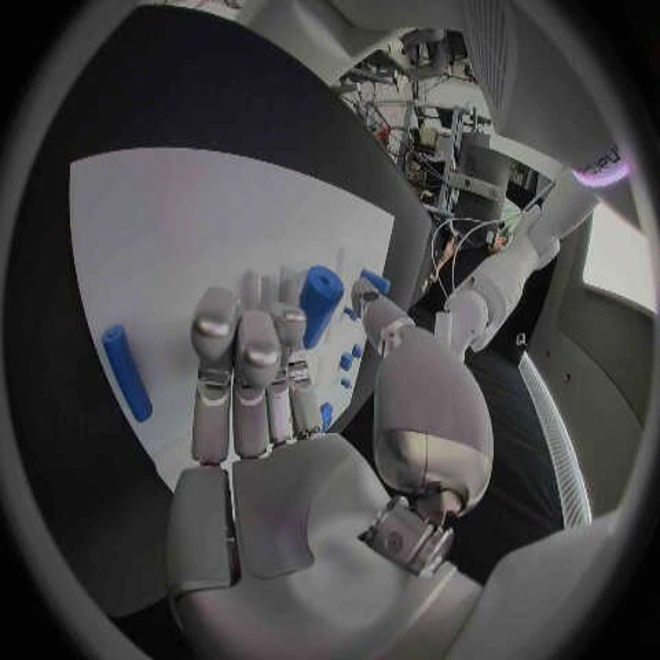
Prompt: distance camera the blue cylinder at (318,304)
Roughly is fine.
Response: 15 centimeters

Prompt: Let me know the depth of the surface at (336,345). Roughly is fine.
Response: 28 centimeters

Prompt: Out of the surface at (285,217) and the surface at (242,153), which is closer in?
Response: the surface at (242,153)

